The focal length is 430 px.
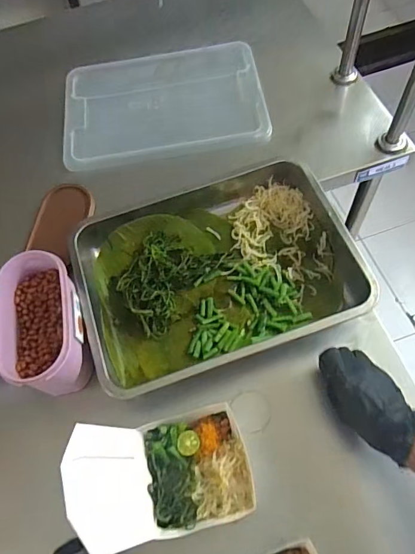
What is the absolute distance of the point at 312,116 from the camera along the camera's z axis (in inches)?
30.90

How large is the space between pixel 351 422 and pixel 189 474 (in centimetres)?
20.5

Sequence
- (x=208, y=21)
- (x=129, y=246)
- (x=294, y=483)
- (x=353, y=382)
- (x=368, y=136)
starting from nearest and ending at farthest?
(x=353, y=382), (x=294, y=483), (x=129, y=246), (x=368, y=136), (x=208, y=21)

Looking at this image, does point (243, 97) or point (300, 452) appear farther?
point (243, 97)

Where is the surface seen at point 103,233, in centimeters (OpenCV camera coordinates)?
(-16.6, -7.0, 69.2)

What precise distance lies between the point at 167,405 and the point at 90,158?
0.469m

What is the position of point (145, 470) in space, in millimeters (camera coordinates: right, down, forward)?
(-77, 240, 537)

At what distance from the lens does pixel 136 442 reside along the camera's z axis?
21.01 inches

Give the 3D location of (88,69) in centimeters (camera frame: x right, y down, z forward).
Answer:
(-24.7, -43.1, 89.7)

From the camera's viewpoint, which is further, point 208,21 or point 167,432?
point 208,21

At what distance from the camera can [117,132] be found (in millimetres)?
826

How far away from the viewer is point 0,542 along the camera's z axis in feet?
1.932

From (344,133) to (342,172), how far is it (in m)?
0.100

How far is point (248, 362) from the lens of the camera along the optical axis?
59.6 cm

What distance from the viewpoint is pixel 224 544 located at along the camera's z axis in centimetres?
53.0

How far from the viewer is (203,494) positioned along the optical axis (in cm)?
51.3

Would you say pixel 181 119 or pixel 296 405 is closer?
pixel 296 405

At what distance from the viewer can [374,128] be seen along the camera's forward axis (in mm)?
795

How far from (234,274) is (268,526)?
34.4 cm

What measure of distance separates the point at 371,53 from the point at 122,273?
184.6cm

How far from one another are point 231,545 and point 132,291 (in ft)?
1.178

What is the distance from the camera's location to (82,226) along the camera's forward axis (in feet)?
2.193

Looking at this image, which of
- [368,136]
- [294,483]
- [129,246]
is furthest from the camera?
[368,136]
